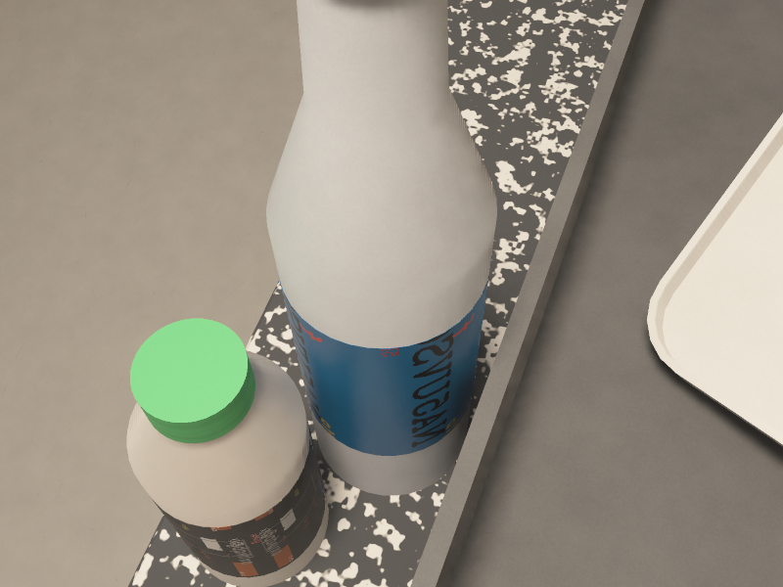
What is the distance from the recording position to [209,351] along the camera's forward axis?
220 millimetres

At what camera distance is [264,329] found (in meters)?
0.361

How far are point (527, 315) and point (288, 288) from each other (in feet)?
0.289

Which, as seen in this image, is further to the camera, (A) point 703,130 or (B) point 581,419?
(A) point 703,130

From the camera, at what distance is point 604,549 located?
1.002 feet

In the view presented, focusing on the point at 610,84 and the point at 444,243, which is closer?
the point at 444,243

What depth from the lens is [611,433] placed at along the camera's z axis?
1.081 feet

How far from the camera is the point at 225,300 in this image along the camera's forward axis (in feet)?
4.738

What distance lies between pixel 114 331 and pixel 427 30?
1.345 m

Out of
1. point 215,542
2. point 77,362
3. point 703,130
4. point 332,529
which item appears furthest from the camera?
point 77,362

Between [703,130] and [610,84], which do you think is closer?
[610,84]

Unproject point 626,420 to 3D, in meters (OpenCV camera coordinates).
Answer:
(0.092, 0.050, 0.332)

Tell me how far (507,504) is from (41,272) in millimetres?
1343

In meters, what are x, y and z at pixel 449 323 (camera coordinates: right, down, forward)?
(0.015, 0.008, 0.224)

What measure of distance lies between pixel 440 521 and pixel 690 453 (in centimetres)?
13.2

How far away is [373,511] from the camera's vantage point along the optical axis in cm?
31.8

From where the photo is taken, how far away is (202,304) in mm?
1441

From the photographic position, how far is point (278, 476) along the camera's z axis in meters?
0.238

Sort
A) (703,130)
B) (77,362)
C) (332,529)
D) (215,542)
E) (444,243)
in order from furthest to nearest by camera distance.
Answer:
(77,362) → (703,130) → (332,529) → (215,542) → (444,243)

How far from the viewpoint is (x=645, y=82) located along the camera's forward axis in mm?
432

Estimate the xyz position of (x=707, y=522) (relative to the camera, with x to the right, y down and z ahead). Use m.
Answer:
(0.115, 0.084, 0.310)

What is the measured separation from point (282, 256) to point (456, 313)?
0.048 meters
